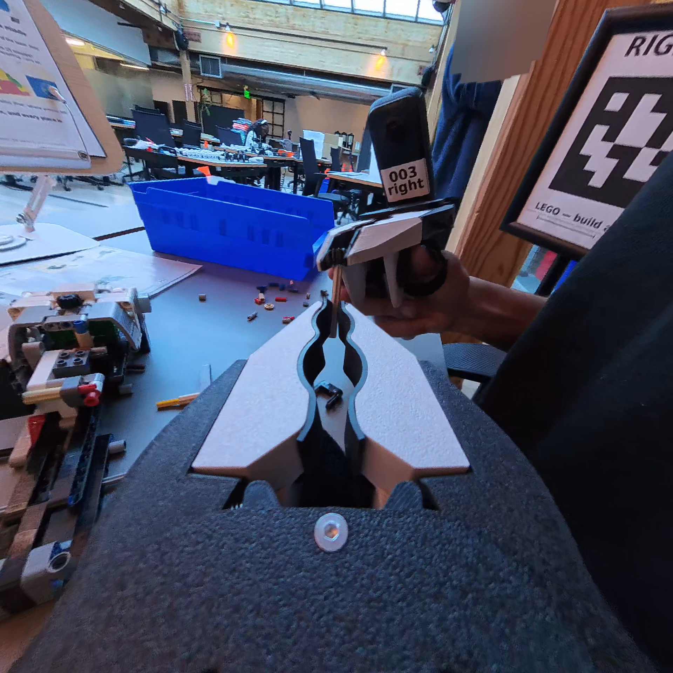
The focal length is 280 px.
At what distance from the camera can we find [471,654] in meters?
0.038

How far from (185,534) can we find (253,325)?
30.3 cm

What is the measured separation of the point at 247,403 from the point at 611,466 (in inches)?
7.87

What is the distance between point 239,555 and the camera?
47 mm

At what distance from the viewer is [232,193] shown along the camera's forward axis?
59.9 cm

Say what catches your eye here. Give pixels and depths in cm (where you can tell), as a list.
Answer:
- blue bin [233, 225]: 43.0 cm
- grey axle [334, 313]

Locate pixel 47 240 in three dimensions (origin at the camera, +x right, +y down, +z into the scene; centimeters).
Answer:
(-45.3, -15.0, 44.2)

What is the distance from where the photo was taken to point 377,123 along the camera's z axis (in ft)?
0.743

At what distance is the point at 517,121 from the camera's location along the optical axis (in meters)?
0.607

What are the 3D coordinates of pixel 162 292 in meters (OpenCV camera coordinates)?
(-0.229, -0.058, 0.371)

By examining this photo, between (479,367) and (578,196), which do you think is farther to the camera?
(578,196)

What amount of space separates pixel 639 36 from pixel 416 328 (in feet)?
1.754

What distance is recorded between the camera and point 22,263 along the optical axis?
14.90 inches

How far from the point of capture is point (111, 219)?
59.2cm

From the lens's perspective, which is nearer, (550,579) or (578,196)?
(550,579)

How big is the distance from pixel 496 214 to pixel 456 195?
1.230ft

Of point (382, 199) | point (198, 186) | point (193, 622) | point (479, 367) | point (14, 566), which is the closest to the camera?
point (193, 622)

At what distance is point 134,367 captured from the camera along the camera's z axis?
0.245m
